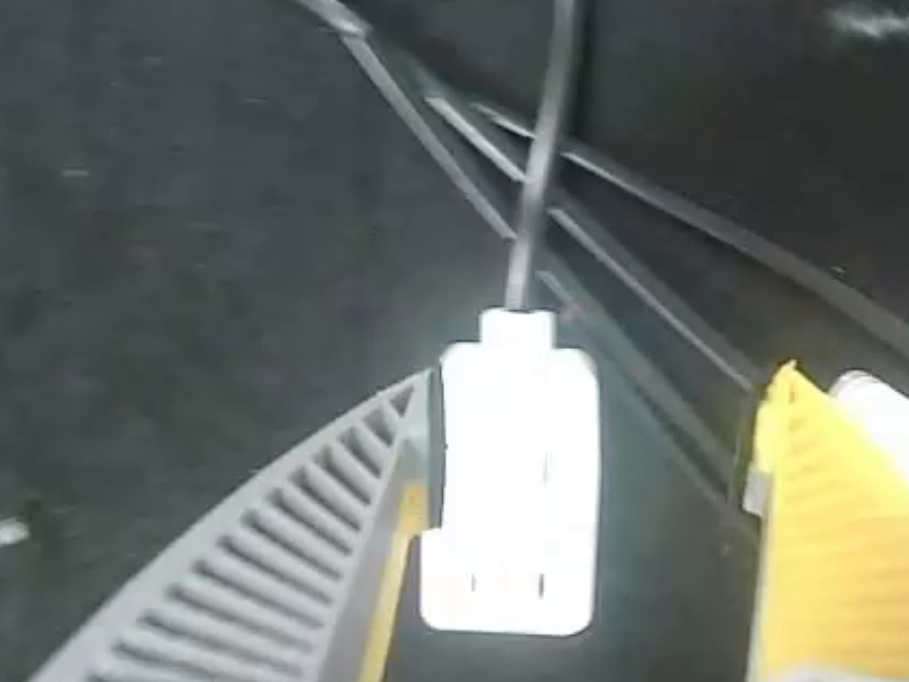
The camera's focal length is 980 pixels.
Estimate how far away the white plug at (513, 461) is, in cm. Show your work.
Physical size ≈ 4.9 cm
Opposite edges: (504, 630), (521, 312)
Size in pixels = sqrt((521 - 504)^2 + (630 - 312)^2) = 318 px
Depth = focal length * physical size / size in pixels = 980 * 4.9 / 318 = 15.1 cm
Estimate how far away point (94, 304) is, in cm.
16.9
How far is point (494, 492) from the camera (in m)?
0.147
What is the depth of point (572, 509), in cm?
14.9
